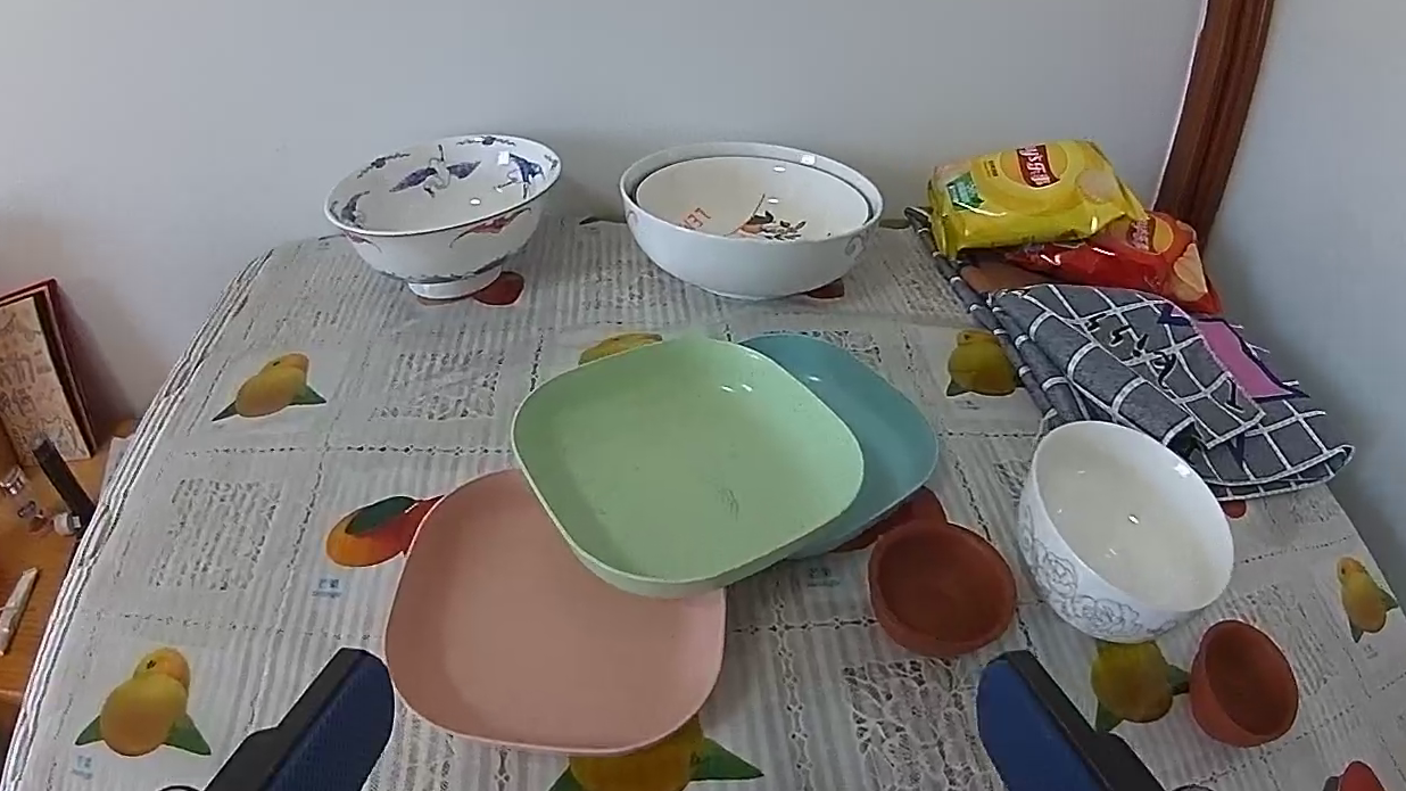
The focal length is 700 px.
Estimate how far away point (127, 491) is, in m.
0.352
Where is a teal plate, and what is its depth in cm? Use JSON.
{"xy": [898, 443], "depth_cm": 37.9}
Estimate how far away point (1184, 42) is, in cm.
51.3
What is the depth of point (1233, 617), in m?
0.310
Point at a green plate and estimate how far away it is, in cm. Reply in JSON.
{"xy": [683, 463], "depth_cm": 34.0}
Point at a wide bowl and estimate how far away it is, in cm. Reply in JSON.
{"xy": [1125, 536], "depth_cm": 32.5}
